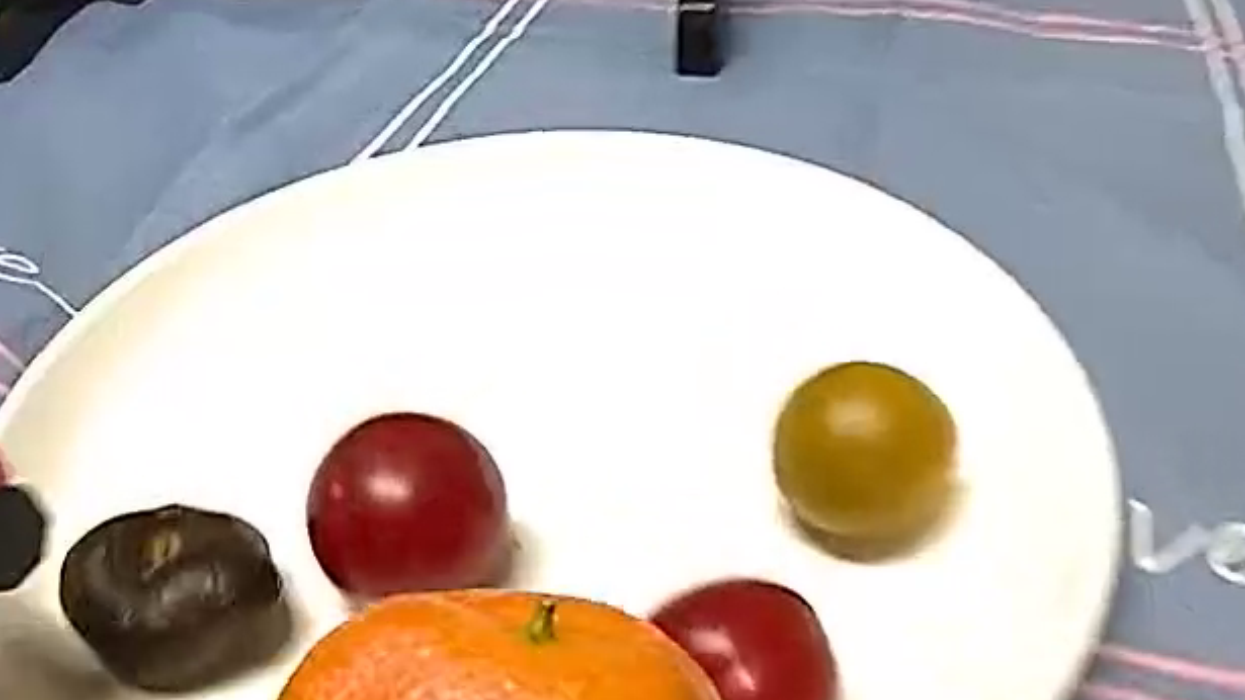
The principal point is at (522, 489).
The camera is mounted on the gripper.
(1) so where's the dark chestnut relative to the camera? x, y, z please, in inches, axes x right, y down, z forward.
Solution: (-2.8, 0.9, 9.8)
